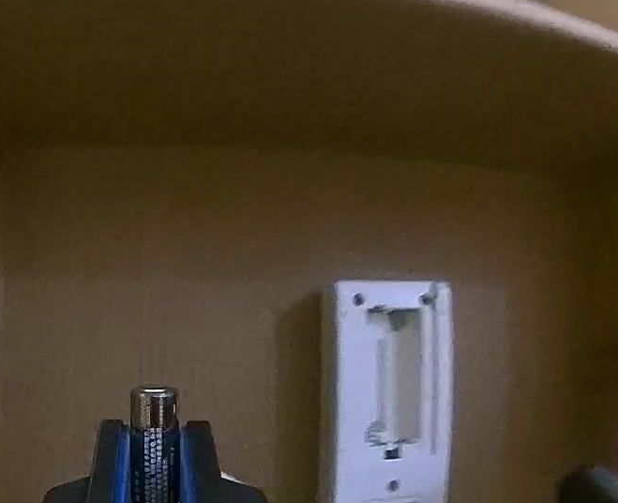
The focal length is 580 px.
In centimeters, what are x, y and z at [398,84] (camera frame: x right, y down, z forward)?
(2.9, -5.0, 17.0)

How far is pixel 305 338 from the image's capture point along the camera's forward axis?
20.7cm

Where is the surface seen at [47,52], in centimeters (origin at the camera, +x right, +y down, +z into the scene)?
(-6.4, -5.2, 13.1)

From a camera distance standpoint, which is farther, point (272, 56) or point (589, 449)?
point (589, 449)

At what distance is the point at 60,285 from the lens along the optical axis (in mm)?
186

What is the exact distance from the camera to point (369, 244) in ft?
0.724

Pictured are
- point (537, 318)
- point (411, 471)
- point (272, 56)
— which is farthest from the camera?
point (537, 318)

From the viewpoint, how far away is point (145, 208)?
199mm

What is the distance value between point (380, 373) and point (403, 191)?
7.4 centimetres

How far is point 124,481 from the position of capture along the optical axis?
92 mm

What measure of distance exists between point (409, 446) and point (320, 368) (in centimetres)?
4.3

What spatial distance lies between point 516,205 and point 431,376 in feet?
0.301

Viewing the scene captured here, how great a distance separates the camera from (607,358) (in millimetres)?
246

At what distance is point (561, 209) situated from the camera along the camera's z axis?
25.3cm

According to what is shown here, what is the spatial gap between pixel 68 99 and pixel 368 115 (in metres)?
0.097

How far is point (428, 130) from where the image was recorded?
20.7cm

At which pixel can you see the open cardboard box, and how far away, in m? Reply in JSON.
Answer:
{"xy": [254, 88], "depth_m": 0.168}

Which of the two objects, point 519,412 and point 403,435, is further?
point 519,412
